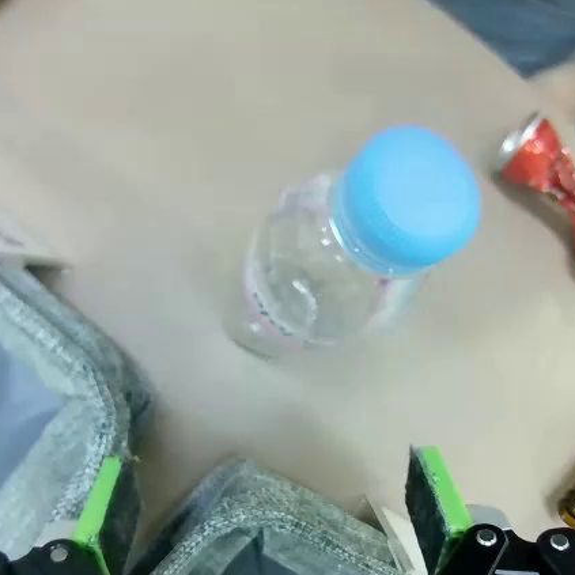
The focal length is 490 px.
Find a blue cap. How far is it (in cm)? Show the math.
Position in the image: (407, 199)
Edge pixels: (368, 142), (439, 260)
Size in pixels = sqrt((439 - 368)**2 + (260 - 142)**2) = 138 px
Real size ~ 3.0 cm
Distance from the camera = focal length * real size / size in pixels = 490 * 3.0 / 138 = 10.7 cm
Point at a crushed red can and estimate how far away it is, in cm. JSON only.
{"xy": [536, 161], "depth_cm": 25.8}
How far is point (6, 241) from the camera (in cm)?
21.3
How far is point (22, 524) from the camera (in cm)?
21.2
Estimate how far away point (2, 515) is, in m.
0.22
